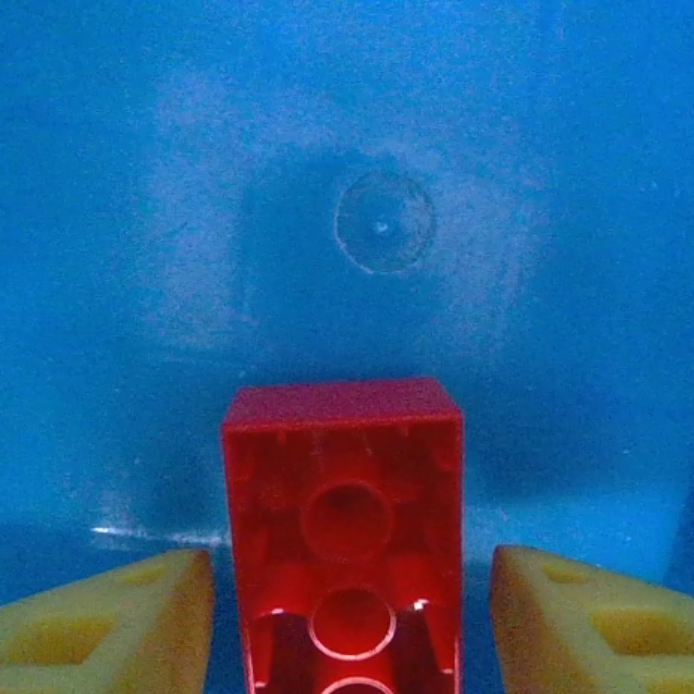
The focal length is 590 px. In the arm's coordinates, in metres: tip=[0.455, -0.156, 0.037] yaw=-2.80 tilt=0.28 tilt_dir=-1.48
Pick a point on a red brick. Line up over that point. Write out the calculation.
Red brick: pixel (344, 494)
Spot straight below the gripper: (349, 580)
Error right in the picture ≈ -0.002 m
Error up in the picture ≈ 0.020 m
Picture right, in the arm's axes = (cos(yaw), sin(yaw)) = (cos(-2.80), sin(-2.80)) = (-0.942, -0.335)
Picture up, in the arm's axes = (-sin(yaw), cos(yaw)) = (0.335, -0.942)
Move = error right · picture right + error up · picture up = -0.002 · (-0.942, -0.335) + 0.020 · (0.335, -0.942) = (0.009, -0.018) m
Goal = tip + move = (0.455, -0.156) + (0.009, -0.018) = (0.464, -0.174) m
Length of the move = √(0.009² + (-0.018)²) = 0.02012 m
Already lined up (within 0.02 m)? 0.02012 ≥ 0.02, so no
